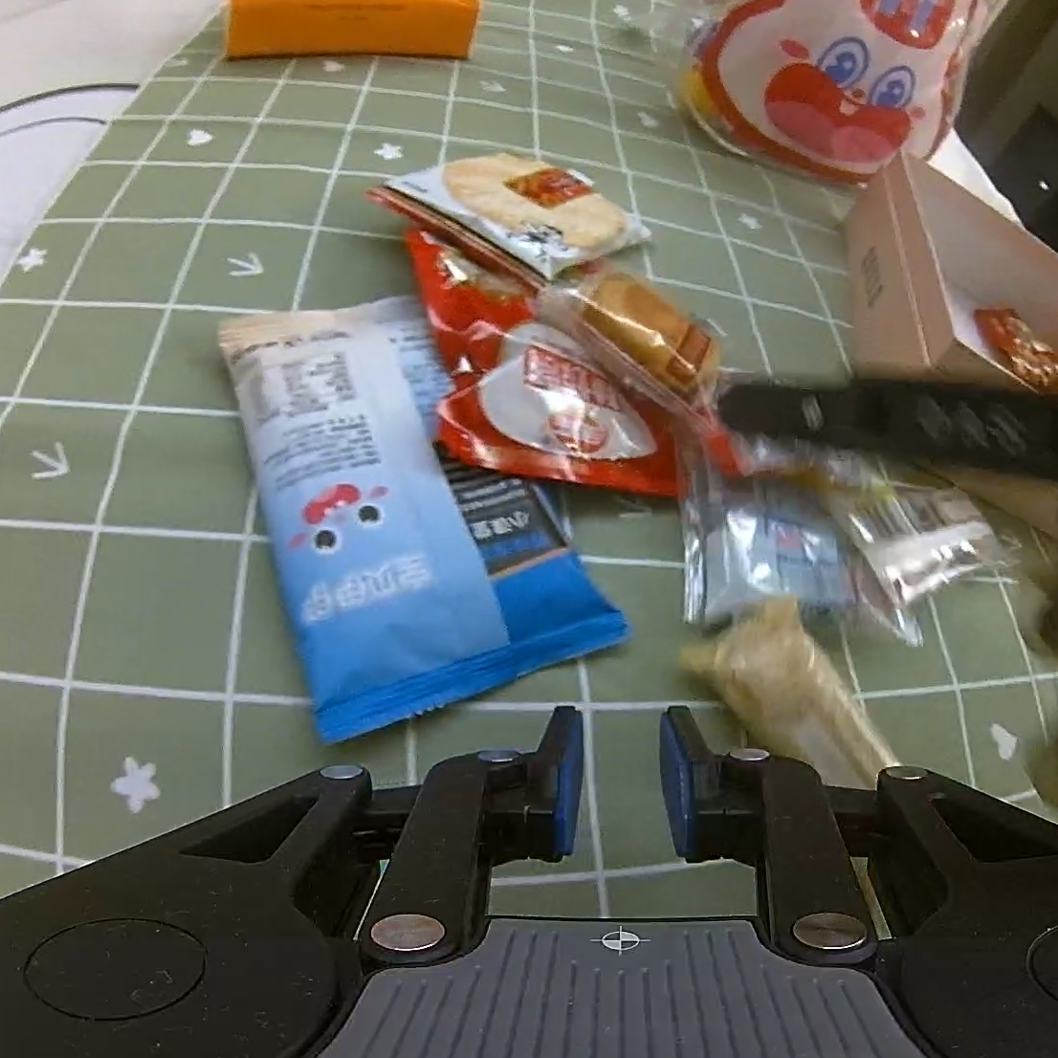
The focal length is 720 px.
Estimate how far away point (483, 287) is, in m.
0.24
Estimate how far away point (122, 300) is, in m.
0.21
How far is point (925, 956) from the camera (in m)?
0.05
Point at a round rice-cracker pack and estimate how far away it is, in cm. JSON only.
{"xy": [524, 210], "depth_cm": 27.1}
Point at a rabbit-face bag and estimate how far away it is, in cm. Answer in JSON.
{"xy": [845, 63], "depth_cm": 34.5}
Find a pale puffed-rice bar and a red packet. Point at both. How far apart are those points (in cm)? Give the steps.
Pale puffed-rice bar: at (793, 695), depth ~ 21.0 cm
Red packet: at (540, 389), depth ~ 22.3 cm
Offset across the image ~ 12.3 cm
Depth offset = 22.3 - 21.0 = 1.3 cm
Straight-line distance = sqrt(offset across the image**2 + depth offset**2) = sqrt(12.3**2 + 1.3**2) = 12.4 cm
